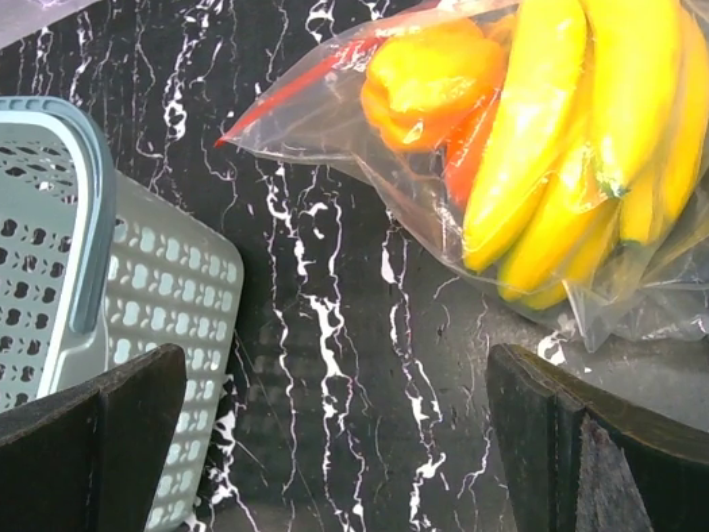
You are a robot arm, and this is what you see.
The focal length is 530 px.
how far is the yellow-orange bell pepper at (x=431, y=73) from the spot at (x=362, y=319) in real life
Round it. Around 17 centimeters
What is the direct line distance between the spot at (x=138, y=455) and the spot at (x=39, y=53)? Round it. Around 65 centimeters
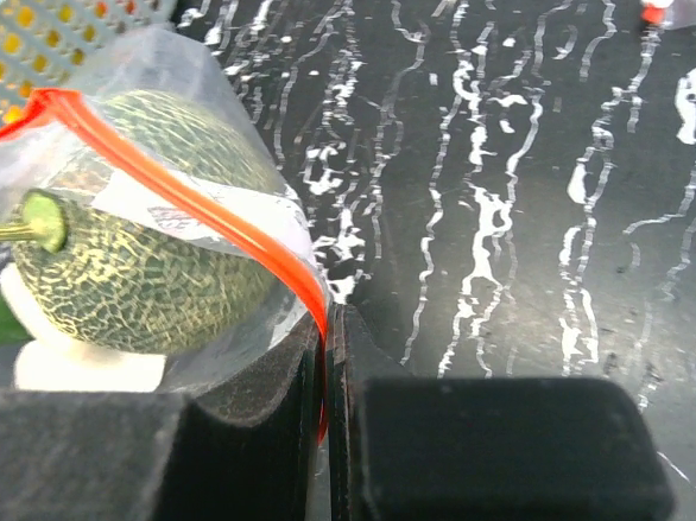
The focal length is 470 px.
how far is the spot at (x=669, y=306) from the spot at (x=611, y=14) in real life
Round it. Around 20 centimeters
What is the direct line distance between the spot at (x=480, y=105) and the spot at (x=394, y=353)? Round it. Around 19 centimeters
